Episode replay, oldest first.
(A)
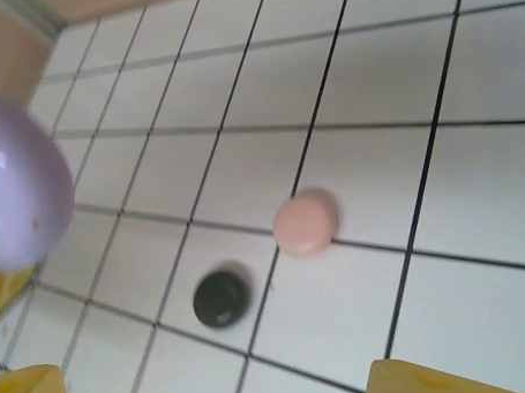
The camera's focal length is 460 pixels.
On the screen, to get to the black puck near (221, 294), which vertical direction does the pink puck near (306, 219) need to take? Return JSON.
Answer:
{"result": "down"}
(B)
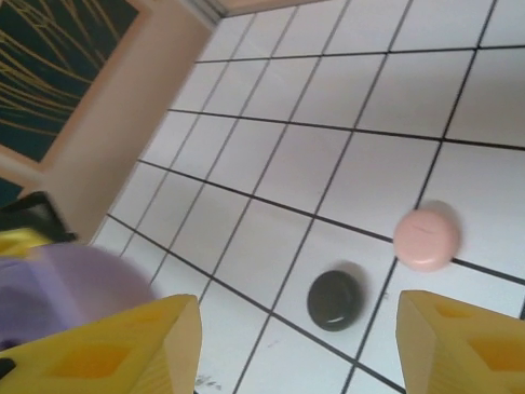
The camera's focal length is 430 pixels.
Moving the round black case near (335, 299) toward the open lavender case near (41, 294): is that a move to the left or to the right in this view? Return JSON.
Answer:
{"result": "left"}
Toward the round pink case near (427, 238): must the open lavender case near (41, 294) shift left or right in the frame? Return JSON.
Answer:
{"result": "right"}
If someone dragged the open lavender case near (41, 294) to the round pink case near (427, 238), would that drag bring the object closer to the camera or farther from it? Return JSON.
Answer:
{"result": "farther"}
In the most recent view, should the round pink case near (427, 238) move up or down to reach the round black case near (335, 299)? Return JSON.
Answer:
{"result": "down"}
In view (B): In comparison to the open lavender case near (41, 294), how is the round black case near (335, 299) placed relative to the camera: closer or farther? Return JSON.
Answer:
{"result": "farther"}
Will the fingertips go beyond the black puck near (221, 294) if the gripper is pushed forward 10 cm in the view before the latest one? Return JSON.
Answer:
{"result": false}
